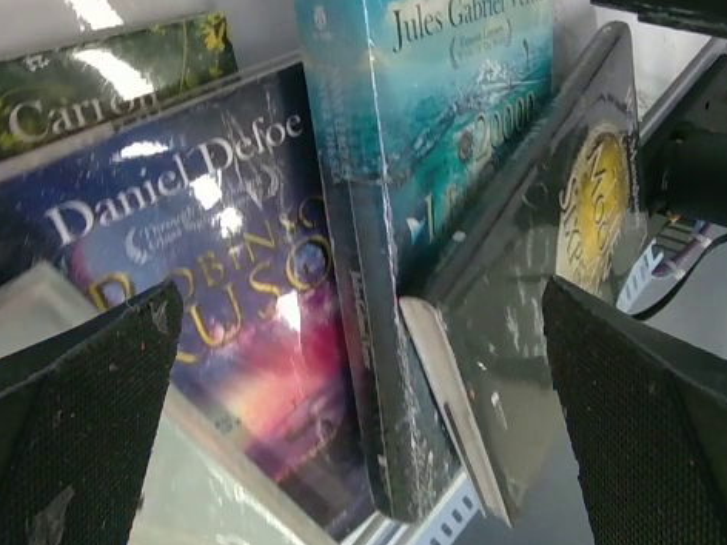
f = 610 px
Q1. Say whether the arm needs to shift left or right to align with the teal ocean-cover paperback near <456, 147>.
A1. Right.

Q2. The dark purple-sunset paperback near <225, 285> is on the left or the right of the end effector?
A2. Left.

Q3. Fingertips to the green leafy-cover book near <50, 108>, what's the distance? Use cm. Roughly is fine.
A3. 10 cm.

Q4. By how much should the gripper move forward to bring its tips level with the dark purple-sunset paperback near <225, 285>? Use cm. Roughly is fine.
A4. 3 cm.

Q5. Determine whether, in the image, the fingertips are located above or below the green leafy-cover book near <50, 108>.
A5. Below.

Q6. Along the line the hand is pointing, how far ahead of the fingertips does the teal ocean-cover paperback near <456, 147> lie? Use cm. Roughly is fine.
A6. 8 cm.

